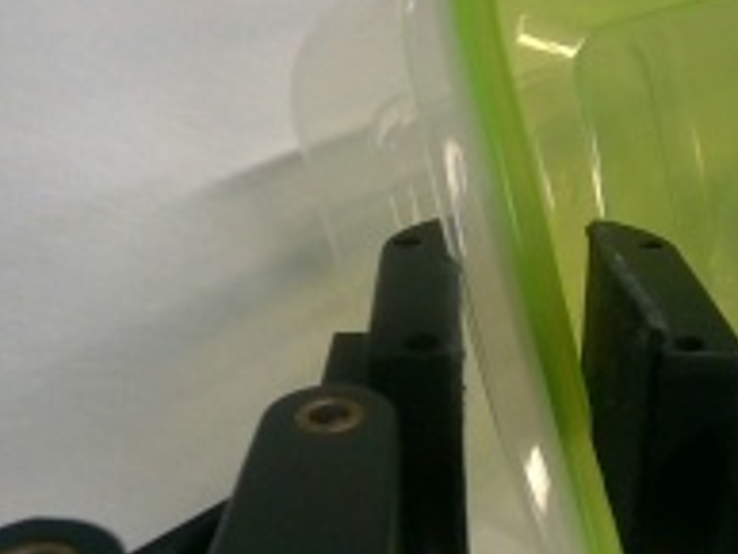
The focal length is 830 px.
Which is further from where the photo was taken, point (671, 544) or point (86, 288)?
point (86, 288)

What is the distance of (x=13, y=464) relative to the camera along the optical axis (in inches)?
4.70

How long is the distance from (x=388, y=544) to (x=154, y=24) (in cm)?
12.7

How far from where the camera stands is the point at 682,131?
177mm

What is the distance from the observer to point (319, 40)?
18.1 centimetres

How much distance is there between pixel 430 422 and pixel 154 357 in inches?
2.68

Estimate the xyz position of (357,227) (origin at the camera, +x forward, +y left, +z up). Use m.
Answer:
(0.168, 0.002, 0.010)

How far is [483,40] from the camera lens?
0.103 m

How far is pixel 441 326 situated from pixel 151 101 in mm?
89

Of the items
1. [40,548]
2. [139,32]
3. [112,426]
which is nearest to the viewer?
[40,548]

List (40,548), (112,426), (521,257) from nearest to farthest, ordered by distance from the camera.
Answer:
(40,548) < (521,257) < (112,426)

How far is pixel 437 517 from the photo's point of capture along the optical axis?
80 millimetres

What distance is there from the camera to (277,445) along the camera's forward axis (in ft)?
0.236

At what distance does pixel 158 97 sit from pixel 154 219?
0.080 feet

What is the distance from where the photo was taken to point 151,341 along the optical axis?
0.136 meters

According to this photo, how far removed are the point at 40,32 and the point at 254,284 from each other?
5.5cm

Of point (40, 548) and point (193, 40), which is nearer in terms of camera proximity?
point (40, 548)

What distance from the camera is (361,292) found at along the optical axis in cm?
16.2

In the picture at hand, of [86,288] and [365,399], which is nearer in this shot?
[365,399]

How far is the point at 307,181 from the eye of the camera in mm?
165

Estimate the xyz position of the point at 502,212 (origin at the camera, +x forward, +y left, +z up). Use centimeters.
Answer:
(10.3, -1.7, 0.8)

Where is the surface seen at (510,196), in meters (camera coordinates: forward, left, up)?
(0.102, -0.018, 0.010)

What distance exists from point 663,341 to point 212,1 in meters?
0.124
